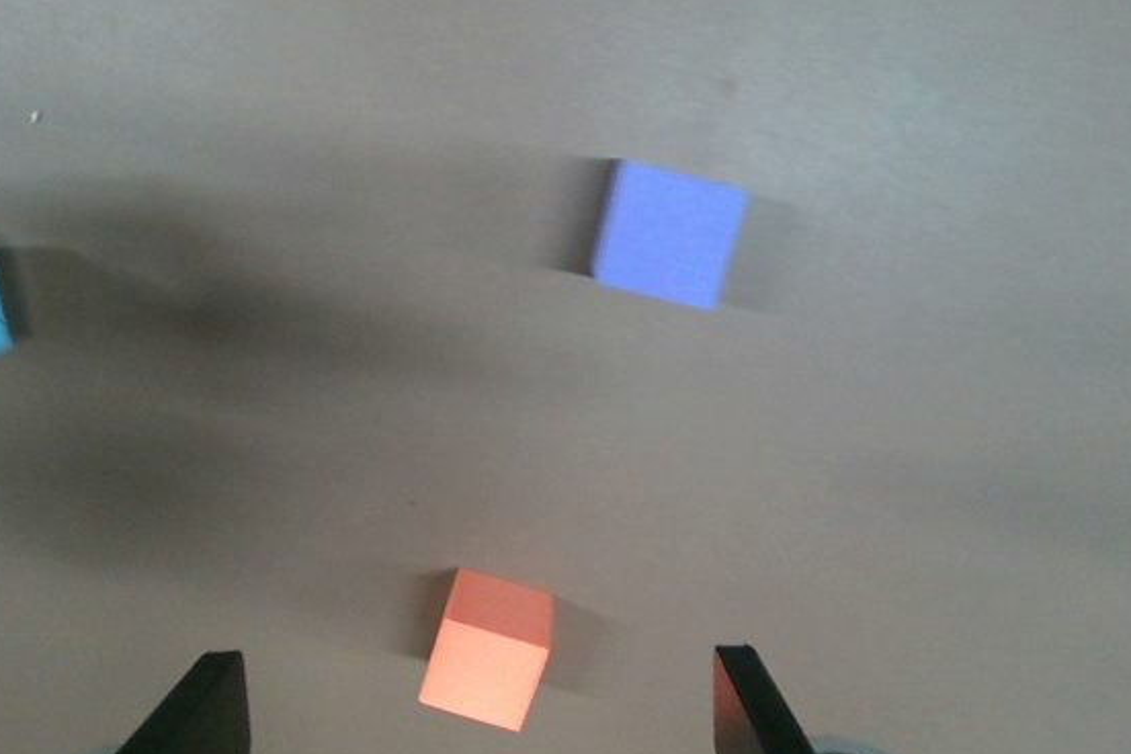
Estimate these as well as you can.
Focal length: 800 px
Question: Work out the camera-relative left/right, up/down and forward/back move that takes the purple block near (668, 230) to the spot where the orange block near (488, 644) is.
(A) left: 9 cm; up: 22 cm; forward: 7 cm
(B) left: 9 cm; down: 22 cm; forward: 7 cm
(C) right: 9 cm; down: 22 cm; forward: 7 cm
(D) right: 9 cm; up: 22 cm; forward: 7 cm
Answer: (B)

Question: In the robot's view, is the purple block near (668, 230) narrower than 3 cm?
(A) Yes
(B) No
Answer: (B)

